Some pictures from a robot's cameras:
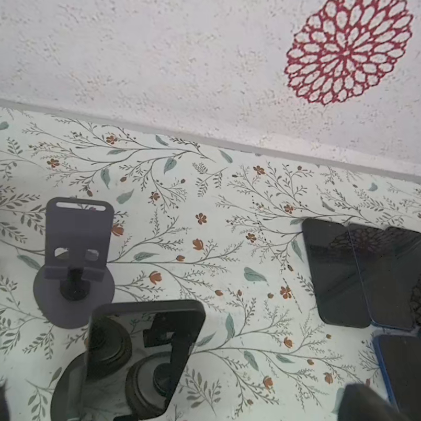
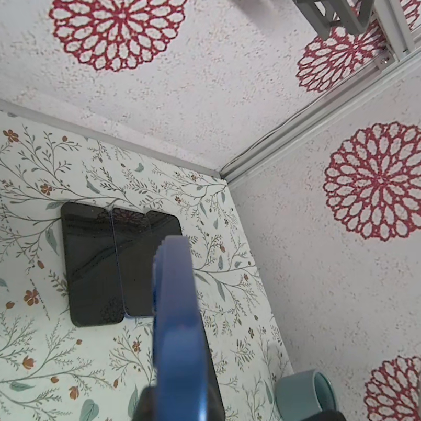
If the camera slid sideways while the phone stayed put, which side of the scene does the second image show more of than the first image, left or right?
right
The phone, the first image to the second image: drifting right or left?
left
